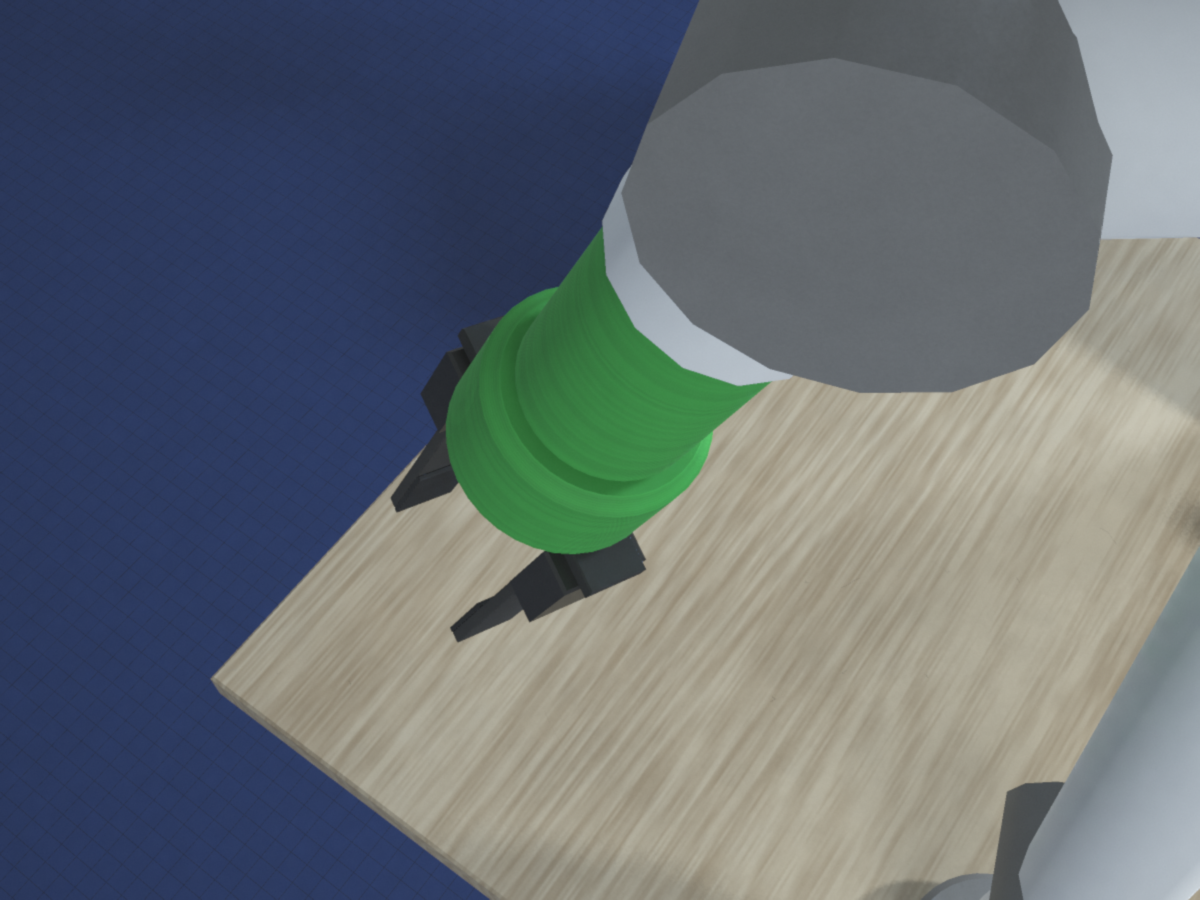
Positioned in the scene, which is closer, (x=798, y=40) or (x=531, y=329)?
(x=798, y=40)

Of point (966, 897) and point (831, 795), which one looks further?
point (831, 795)

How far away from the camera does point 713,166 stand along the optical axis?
0.208m

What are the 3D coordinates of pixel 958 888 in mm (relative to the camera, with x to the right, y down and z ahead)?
(202, 247, 743)

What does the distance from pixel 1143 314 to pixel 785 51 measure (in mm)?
897

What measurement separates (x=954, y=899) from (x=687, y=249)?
616 mm

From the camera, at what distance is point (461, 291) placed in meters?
2.134

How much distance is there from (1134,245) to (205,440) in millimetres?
1396

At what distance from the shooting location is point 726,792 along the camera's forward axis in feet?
2.648

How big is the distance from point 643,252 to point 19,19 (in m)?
2.608

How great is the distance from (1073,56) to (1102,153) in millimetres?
15

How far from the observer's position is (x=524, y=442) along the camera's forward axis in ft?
1.128

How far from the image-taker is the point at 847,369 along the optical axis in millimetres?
240

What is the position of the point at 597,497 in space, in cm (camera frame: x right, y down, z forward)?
(-0.1, 1.2, 34.7)

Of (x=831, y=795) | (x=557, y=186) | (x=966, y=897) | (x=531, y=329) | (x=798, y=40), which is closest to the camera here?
(x=798, y=40)

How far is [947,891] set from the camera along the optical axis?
74.2 centimetres

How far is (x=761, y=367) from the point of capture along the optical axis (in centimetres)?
27.7

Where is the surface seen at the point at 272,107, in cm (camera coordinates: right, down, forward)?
(-58.2, -60.9, 235.1)

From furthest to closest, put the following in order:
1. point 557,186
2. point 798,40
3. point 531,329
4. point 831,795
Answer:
1. point 557,186
2. point 831,795
3. point 531,329
4. point 798,40

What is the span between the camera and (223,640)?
1816mm

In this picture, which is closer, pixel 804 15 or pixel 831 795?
pixel 804 15

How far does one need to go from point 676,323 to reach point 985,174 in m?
0.090

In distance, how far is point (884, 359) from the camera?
235 mm
